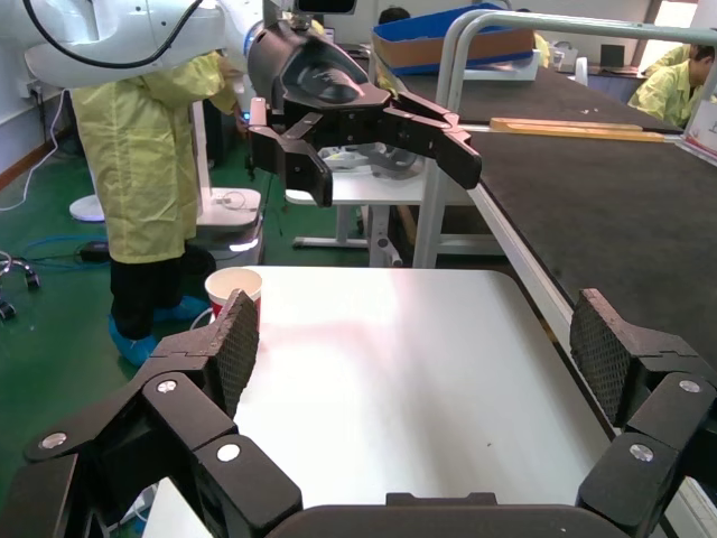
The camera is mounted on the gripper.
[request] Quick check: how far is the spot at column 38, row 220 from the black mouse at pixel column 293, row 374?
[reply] black mouse not visible
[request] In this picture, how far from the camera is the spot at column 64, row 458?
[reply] around 8.4 cm
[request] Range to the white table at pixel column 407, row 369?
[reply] around 73.1 cm
